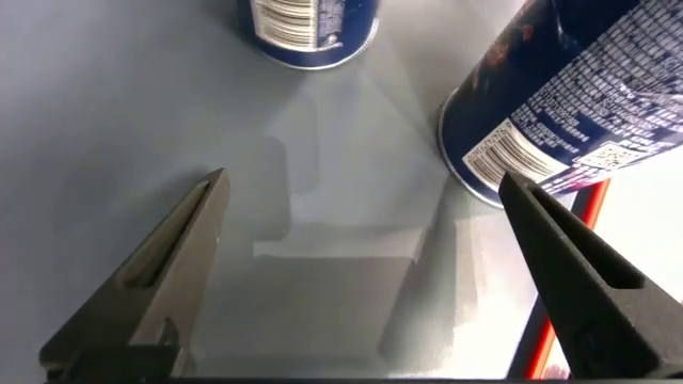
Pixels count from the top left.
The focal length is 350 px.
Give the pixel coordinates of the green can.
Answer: no green can in this image
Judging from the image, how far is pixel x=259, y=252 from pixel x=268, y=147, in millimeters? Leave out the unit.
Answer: 46
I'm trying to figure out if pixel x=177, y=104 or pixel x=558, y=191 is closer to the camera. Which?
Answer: pixel x=558, y=191
